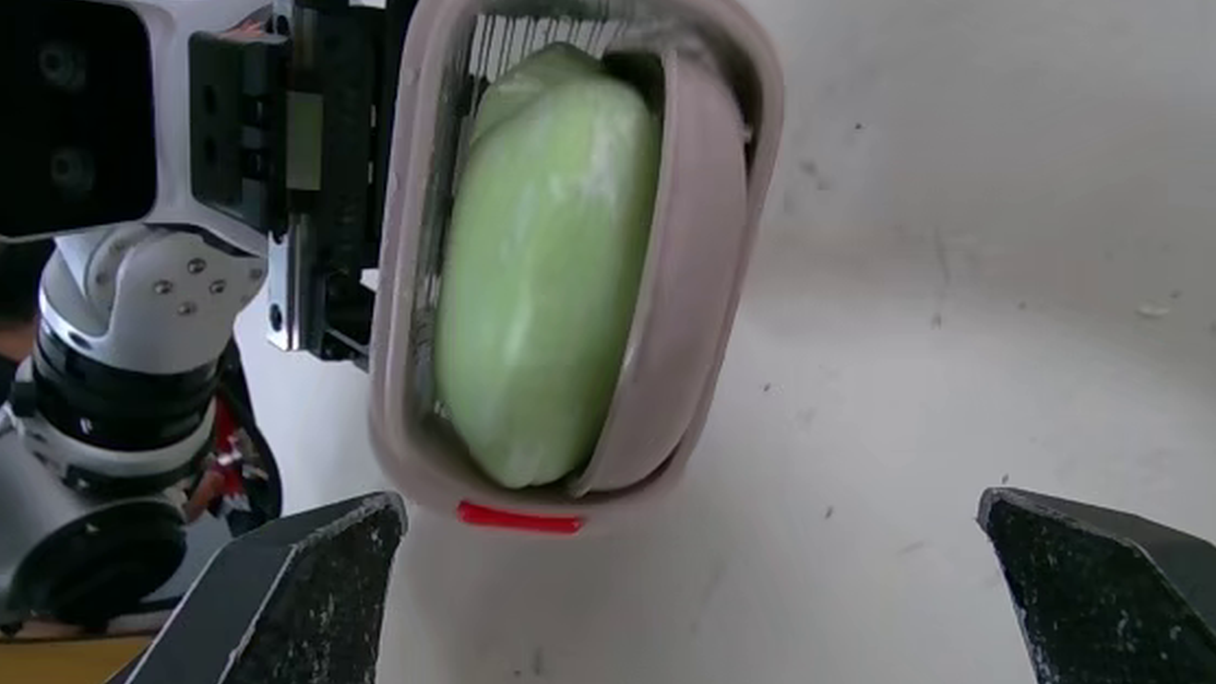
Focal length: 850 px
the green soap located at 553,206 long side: 5 centimeters.
